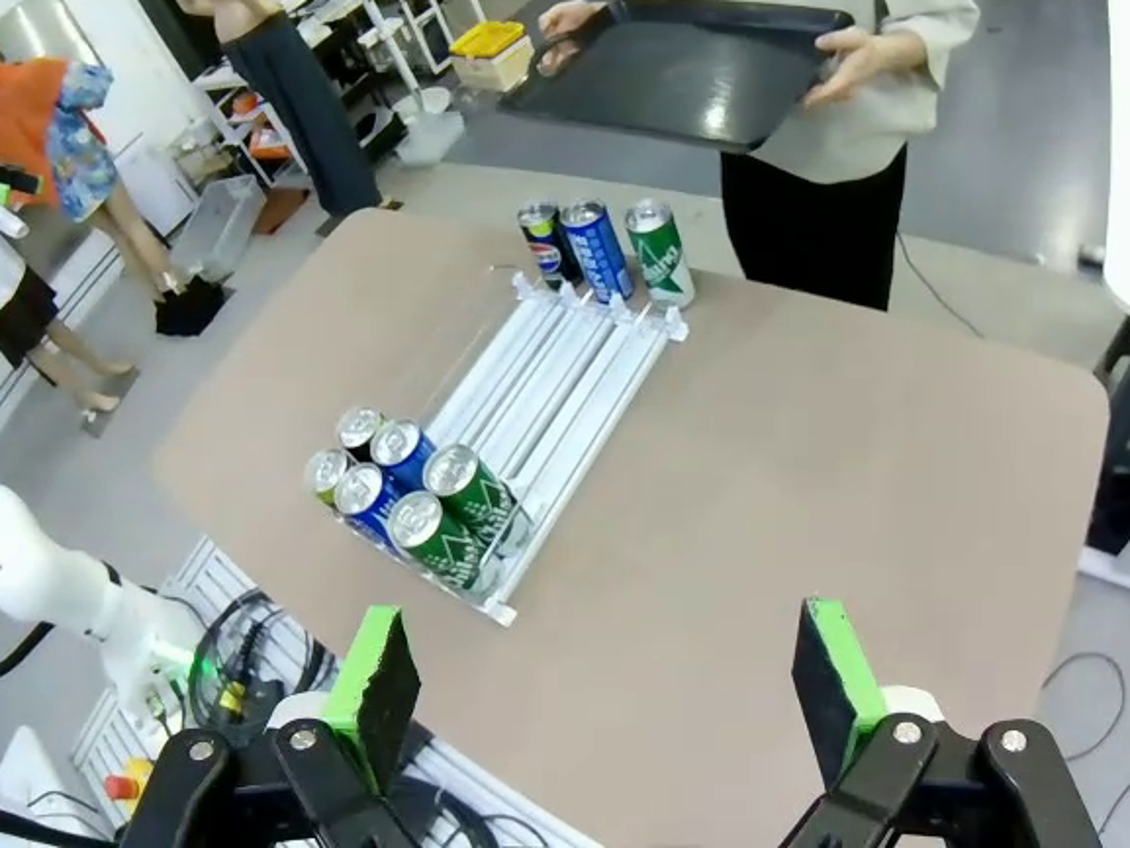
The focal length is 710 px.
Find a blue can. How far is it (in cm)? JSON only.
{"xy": [400, 447], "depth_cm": 61.8}
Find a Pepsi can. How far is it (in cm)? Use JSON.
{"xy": [539, 216], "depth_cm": 80.7}
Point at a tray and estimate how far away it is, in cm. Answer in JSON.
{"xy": [702, 73], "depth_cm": 77.2}
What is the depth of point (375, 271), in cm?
104.1
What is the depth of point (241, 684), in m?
0.822
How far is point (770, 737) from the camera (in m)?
0.521
